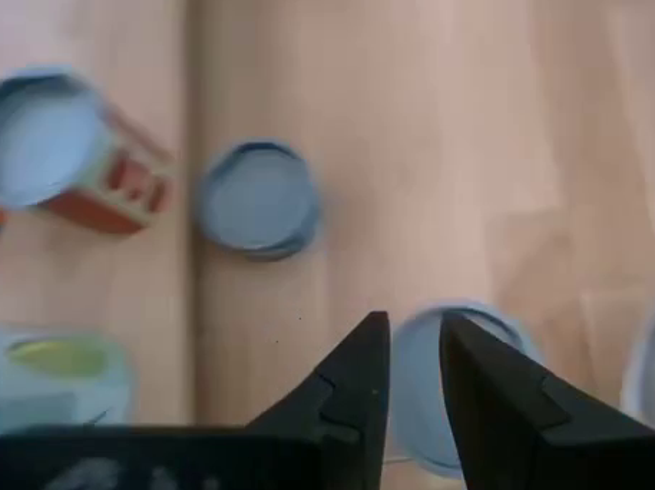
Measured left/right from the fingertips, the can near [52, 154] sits 14.5 cm left.
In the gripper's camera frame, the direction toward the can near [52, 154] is up.
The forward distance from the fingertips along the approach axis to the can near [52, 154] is 10.1 cm.
